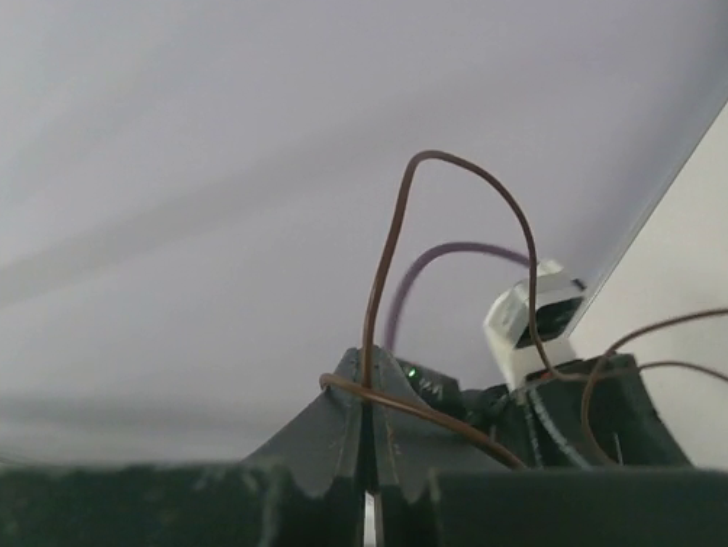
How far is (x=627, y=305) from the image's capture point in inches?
27.61

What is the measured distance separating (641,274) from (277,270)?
0.464 metres

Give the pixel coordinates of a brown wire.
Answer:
(389, 245)

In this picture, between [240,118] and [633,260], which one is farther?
[633,260]

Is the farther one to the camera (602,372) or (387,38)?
(387,38)

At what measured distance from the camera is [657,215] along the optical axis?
720 mm

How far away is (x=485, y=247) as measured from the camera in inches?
31.06

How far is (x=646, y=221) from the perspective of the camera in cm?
75.9

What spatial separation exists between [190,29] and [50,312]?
1.278 feet

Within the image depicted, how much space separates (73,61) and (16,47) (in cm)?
5.5

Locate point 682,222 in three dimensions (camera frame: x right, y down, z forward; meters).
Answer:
(0.387, -0.062, 0.677)

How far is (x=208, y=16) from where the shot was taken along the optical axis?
2.057 ft

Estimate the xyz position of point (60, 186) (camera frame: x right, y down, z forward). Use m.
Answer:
(-0.354, -0.101, 0.665)

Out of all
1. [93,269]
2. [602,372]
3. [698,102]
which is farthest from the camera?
[698,102]

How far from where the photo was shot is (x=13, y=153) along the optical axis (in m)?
0.643

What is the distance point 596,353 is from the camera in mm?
716

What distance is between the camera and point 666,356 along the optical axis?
2.023ft

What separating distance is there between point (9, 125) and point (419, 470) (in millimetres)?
716
